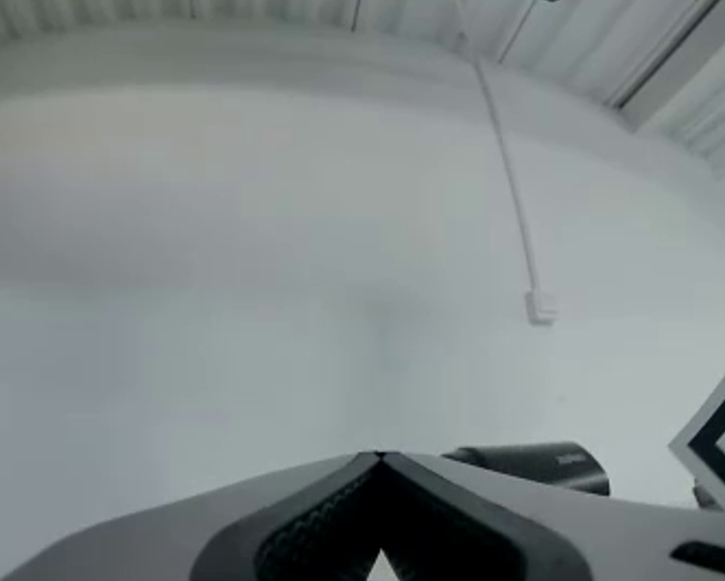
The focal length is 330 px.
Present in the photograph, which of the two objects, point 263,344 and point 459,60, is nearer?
point 263,344

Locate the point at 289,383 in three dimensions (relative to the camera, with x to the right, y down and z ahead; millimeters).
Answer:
(-163, 206, 710)

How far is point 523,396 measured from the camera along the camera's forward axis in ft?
2.585

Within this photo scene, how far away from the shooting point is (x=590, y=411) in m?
0.803

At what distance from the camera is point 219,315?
735 millimetres

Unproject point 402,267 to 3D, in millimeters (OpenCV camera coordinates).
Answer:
(106, -61, 859)

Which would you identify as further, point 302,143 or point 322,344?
point 302,143

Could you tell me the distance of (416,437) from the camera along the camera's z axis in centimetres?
71.0

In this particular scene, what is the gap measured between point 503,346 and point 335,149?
757 millimetres

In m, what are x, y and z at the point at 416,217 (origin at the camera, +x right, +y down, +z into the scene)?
(0.153, -0.211, 0.922)

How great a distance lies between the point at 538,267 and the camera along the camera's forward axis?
0.941 metres

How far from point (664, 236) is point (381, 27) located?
1624 millimetres

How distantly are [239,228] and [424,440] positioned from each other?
694mm

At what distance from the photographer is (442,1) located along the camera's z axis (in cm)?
110.8

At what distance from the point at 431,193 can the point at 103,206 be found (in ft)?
3.110

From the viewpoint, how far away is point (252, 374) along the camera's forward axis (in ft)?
2.305

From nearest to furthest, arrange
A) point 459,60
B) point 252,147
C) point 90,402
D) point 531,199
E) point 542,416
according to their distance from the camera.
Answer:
point 90,402
point 542,416
point 252,147
point 531,199
point 459,60

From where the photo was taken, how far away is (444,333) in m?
0.814

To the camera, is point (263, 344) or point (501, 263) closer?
point (263, 344)

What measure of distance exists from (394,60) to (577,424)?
148.6 cm

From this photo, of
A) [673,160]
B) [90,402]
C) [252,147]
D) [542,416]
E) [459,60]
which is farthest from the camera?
[673,160]

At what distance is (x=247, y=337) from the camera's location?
730 mm

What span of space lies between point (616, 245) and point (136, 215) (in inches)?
63.22
